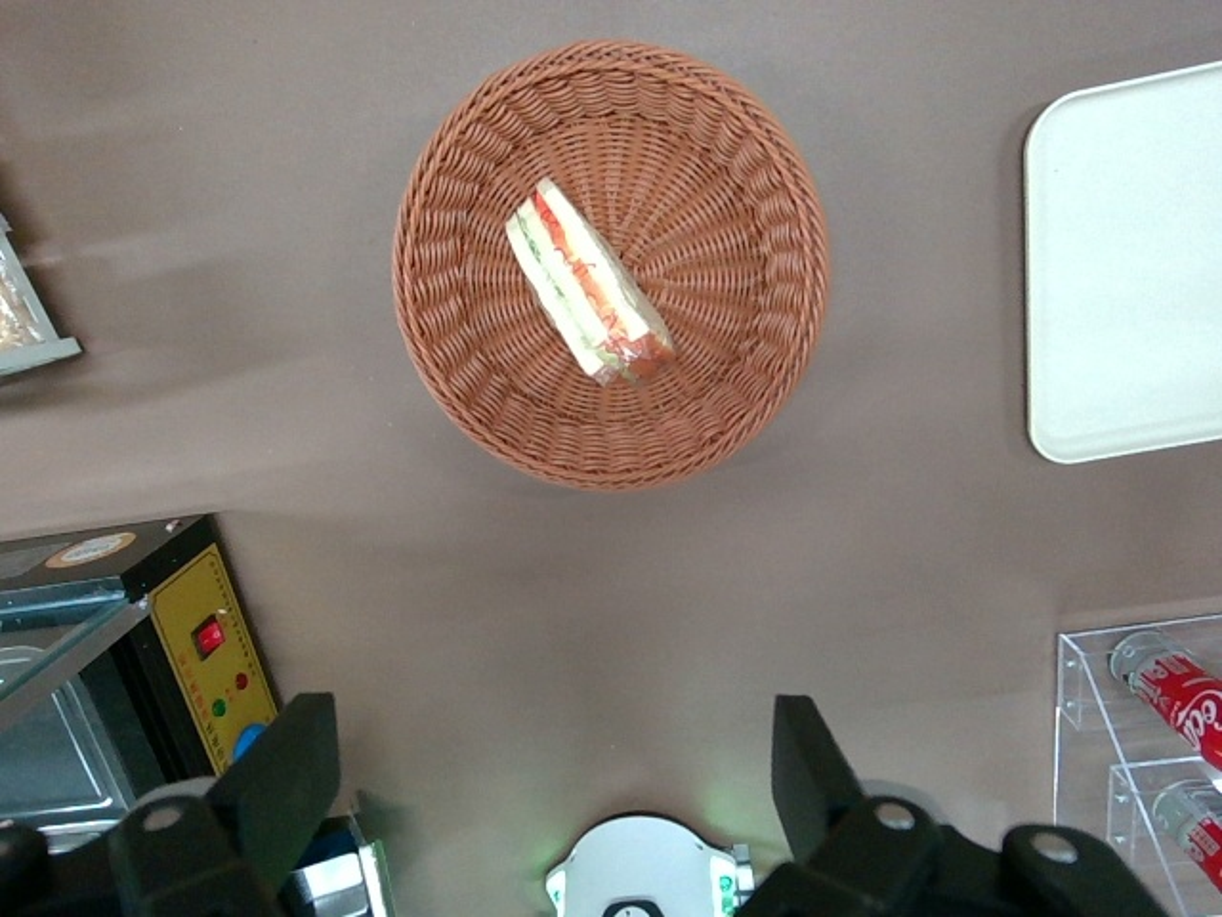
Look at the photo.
the basket width, estimated (inches): 11.5
camera-nearest of the sandwich and the basket: sandwich
